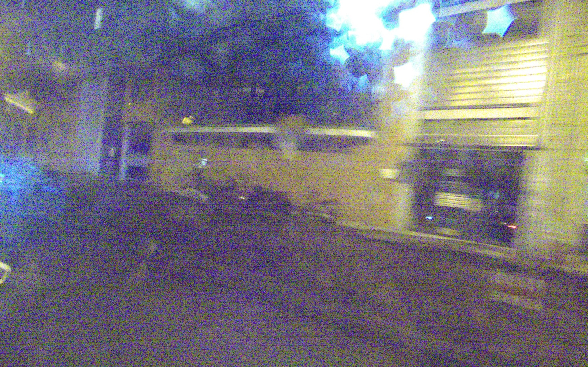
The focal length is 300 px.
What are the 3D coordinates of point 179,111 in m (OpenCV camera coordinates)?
(-5.88, -3.94, 15.38)

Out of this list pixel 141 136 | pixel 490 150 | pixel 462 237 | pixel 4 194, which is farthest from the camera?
pixel 141 136

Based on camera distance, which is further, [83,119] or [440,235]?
[83,119]

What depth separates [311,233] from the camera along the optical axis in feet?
29.3

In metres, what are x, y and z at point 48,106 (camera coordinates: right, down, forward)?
(-18.56, -6.14, 22.72)

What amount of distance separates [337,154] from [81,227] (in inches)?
319

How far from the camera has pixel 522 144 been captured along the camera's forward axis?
8659 mm

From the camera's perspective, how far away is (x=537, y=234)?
731 cm

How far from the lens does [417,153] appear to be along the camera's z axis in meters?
9.65

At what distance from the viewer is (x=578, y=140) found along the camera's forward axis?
7686 millimetres

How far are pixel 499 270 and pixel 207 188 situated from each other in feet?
37.0

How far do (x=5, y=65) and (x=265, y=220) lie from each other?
2345 cm

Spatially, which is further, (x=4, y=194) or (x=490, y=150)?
(x=4, y=194)

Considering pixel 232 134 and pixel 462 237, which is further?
pixel 232 134

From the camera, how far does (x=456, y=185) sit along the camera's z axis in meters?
9.35

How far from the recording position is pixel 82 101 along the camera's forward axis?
78.1 ft

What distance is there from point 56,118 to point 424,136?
29.5m

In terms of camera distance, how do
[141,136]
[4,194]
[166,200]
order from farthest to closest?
1. [141,136]
2. [166,200]
3. [4,194]

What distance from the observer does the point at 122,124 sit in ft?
68.9

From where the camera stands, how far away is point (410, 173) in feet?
32.5

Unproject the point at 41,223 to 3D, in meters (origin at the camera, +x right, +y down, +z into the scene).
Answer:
(-5.91, 0.72, 7.03)

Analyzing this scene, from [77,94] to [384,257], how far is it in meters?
26.8

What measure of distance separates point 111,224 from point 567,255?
11.4 m
